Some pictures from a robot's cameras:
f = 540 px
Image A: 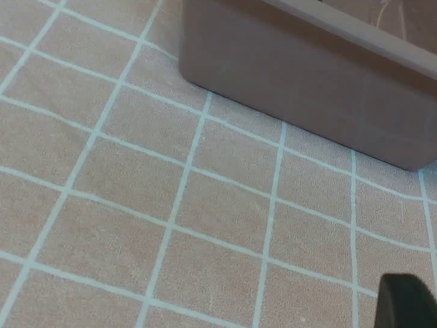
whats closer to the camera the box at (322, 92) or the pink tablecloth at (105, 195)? the pink tablecloth
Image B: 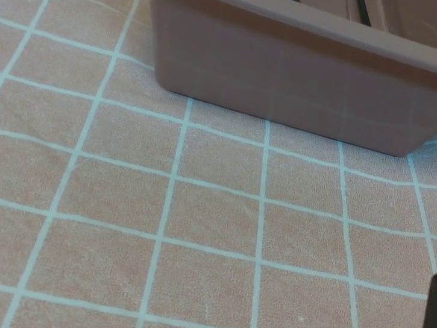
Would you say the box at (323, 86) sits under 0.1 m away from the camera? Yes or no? no
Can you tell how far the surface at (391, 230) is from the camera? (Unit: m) ~0.287 m
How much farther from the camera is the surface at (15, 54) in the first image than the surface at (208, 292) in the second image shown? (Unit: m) 0.047 m
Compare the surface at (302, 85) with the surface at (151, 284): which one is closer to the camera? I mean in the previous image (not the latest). the surface at (151, 284)
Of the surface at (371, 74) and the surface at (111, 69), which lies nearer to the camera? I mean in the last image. the surface at (371, 74)
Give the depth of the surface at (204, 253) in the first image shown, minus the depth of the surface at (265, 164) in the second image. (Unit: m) -0.053 m
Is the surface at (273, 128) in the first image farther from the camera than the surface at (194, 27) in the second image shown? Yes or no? yes
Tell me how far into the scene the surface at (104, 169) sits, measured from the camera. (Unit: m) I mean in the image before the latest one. ~0.253 m
